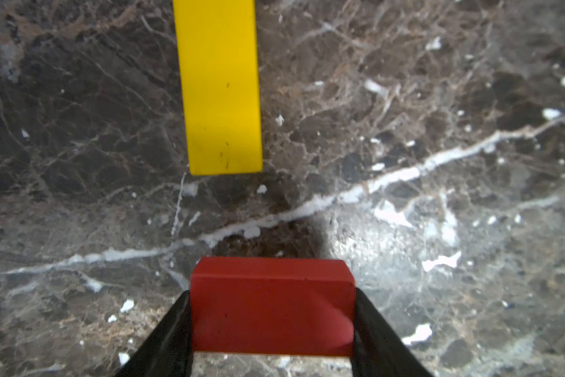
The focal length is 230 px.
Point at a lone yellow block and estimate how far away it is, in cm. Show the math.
Pixel: (221, 78)
Opposite edges: (180, 75), (257, 70)
Size in pixels = sqrt((257 - 180)^2 + (75 - 70)^2) = 77 px
Actual size ≈ 2.9 cm
Distance from the camera = focal length * actual size / size in pixels = 230 * 2.9 / 77 = 8.7 cm
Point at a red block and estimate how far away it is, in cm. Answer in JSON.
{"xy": [271, 307], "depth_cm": 8.2}
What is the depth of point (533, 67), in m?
0.096
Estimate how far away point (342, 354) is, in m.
0.083
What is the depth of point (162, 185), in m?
0.108
